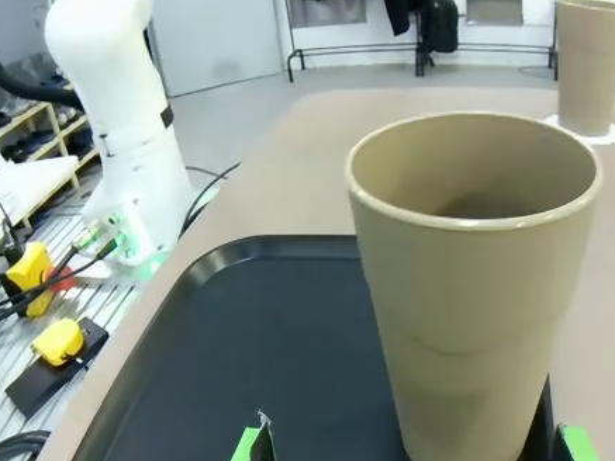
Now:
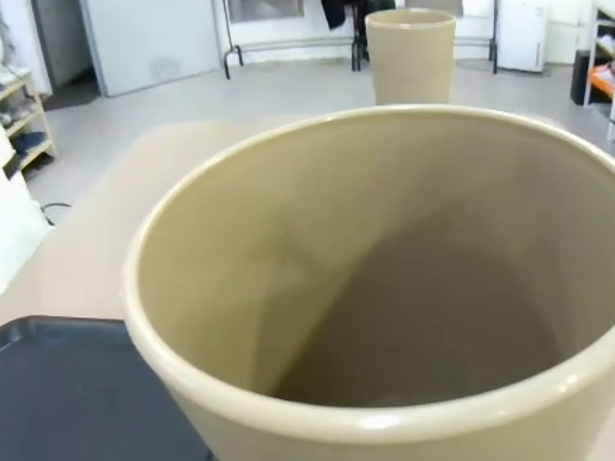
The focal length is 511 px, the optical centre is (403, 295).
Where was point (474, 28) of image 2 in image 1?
[534, 36]
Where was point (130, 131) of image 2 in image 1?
[196, 129]
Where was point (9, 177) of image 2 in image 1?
[166, 125]
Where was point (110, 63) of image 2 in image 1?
[172, 66]
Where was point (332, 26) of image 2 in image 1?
[397, 31]
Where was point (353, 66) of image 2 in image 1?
[417, 72]
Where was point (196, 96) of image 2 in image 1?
[261, 97]
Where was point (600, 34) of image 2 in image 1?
out of view
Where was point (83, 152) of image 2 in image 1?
hidden
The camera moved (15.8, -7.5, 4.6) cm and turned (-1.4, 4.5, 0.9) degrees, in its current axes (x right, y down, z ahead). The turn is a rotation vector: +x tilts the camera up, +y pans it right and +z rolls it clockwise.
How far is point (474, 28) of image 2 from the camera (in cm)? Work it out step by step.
Match in image 1: (534, 36)
Lens distortion: too large to triangulate
Estimated depth ≈ 336.7 cm
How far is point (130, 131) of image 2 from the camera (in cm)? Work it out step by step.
Match in image 1: (196, 129)
Lens distortion: too large to triangulate
Estimated depth ≈ 284.6 cm
